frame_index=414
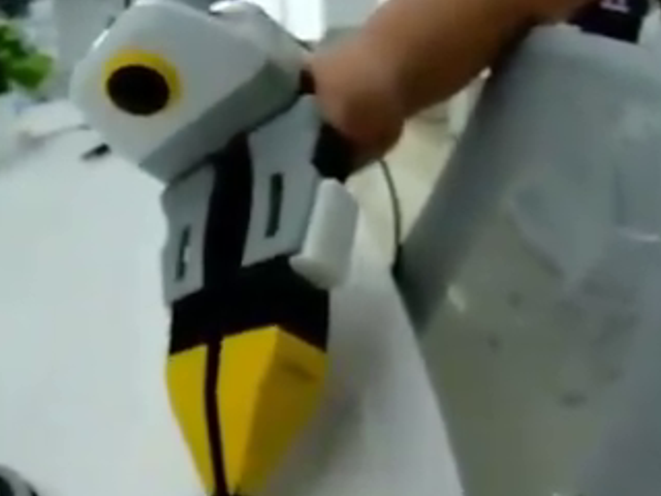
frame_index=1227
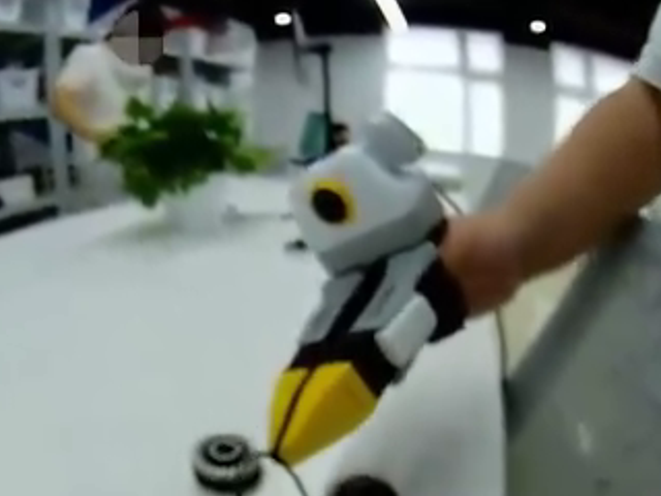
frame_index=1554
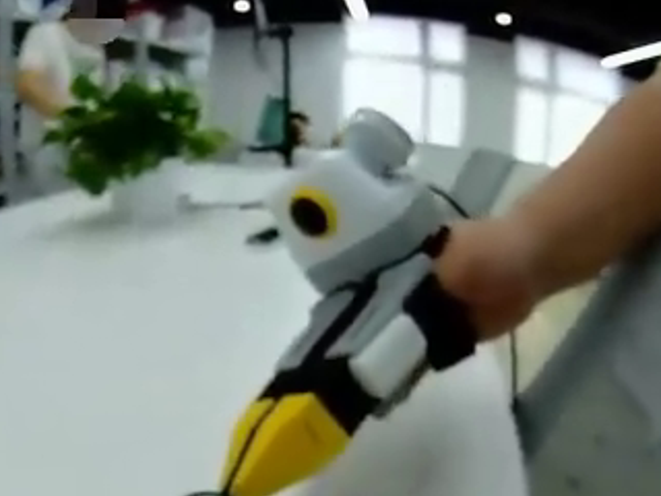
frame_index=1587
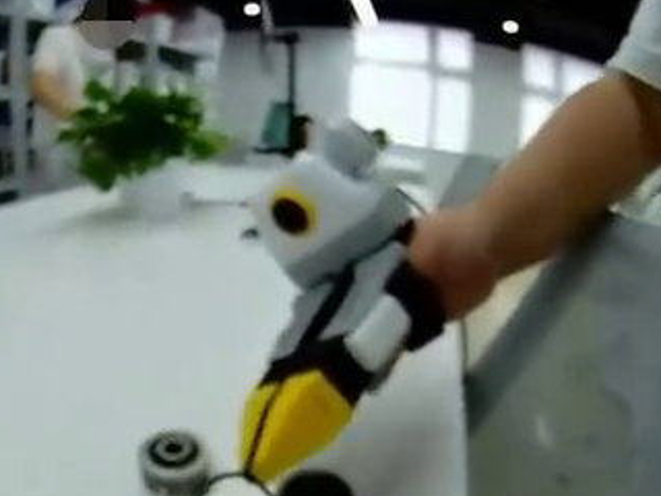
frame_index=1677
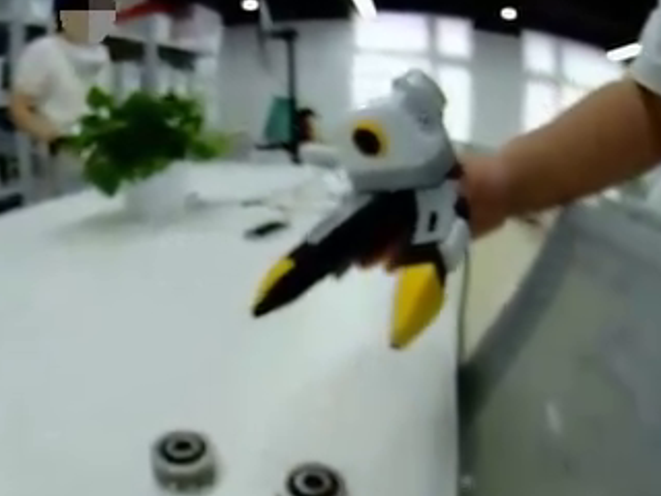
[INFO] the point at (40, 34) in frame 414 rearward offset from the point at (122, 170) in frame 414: 265.9 cm
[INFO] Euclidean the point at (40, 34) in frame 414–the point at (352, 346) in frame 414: 447.8 cm
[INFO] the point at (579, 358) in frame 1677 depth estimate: 26.5 cm
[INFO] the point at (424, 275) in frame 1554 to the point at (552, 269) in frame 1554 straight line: 10.9 cm
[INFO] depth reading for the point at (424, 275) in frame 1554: 19.7 cm
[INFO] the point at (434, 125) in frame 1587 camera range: 467.5 cm
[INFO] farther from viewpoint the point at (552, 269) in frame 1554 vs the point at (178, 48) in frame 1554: the point at (178, 48) in frame 1554
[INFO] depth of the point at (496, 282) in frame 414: 23.9 cm
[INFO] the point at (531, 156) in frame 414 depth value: 22.9 cm
